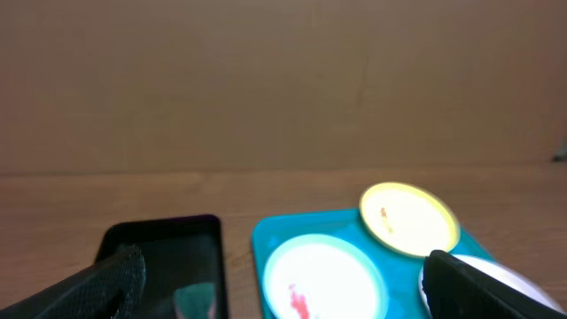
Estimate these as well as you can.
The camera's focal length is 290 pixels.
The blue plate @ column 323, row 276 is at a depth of 0.46 metres.
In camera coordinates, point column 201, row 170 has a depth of 0.70 metres.
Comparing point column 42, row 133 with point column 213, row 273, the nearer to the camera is point column 213, row 273.
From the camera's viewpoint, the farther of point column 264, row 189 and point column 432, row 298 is point column 264, row 189.
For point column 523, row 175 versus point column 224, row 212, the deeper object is point column 523, row 175.
